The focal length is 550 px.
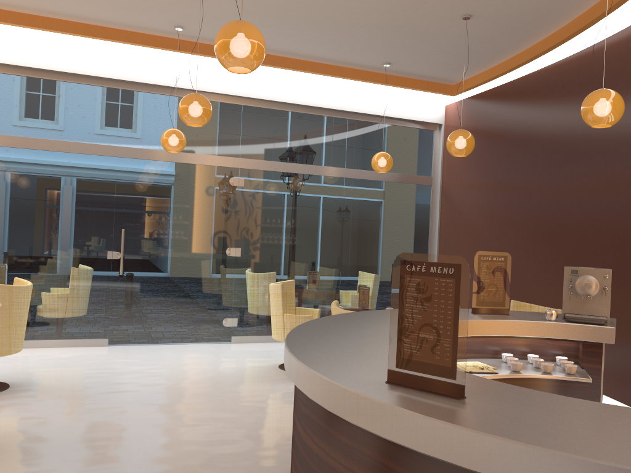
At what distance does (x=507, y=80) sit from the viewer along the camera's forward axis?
25.1 feet

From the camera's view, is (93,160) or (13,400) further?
(93,160)

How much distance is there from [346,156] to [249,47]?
17.6ft

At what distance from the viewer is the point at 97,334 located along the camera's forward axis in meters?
7.15

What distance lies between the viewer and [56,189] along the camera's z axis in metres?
6.96

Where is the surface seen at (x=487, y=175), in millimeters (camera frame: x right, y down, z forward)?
(2444, -873, 7782)

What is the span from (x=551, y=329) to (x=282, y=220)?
5100mm

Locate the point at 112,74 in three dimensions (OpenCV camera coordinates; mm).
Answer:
(-2634, -2098, 7089)

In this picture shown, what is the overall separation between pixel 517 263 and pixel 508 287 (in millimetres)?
3697

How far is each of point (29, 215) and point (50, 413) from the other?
323 cm

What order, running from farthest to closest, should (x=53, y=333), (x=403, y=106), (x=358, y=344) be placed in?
(x=403, y=106) → (x=53, y=333) → (x=358, y=344)

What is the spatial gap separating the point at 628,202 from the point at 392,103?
409 centimetres

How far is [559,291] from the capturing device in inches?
248

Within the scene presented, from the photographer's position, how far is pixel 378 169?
7.44m

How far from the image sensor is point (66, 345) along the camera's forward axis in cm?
701

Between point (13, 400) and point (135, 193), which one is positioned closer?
point (13, 400)

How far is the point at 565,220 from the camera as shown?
20.6ft

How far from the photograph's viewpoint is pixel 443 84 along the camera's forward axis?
328 inches

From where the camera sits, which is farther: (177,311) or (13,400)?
(177,311)

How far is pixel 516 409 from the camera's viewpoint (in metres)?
1.51

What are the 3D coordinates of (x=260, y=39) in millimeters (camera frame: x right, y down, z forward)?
(-312, -1118, 3094)

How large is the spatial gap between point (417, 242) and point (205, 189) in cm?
348

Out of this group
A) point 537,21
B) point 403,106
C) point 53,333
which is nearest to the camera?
point 537,21
